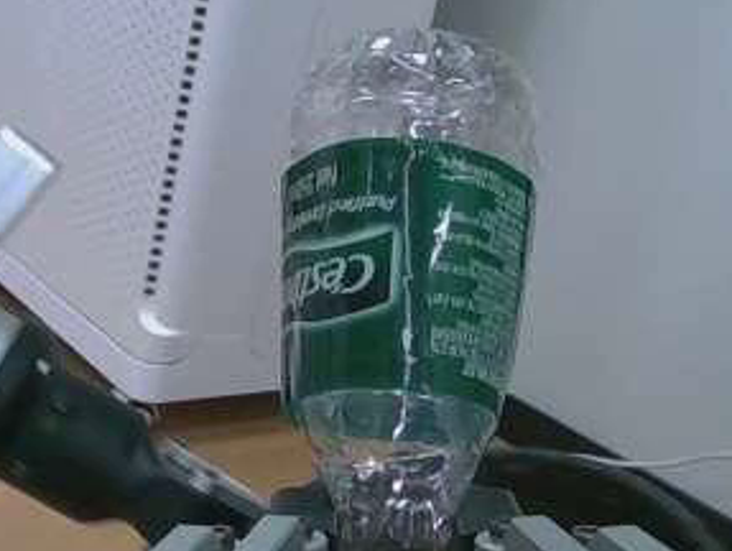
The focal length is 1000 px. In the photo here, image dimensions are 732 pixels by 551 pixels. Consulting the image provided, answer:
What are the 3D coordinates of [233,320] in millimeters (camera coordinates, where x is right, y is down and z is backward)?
(-138, 47, -1035)

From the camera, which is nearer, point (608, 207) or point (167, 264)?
point (167, 264)

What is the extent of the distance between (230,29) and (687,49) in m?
0.504

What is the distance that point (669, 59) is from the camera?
1104 millimetres

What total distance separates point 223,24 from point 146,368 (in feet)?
1.128

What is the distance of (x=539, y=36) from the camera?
4.031 ft

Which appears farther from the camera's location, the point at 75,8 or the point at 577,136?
the point at 577,136

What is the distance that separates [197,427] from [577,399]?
1.474 feet

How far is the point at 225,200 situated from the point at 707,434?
1.863 ft

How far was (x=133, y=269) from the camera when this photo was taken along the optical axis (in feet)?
3.244

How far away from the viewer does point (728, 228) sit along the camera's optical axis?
1.056 m

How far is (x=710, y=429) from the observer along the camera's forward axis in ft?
3.514

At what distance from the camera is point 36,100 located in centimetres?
114.2

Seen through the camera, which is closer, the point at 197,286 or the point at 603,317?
the point at 197,286

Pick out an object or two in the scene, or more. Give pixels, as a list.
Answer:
- bottle (404, 299)

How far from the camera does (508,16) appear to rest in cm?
126.4

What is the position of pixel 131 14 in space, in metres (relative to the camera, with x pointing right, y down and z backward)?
(-0.233, -0.260, -0.987)

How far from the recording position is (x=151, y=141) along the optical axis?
96.2cm
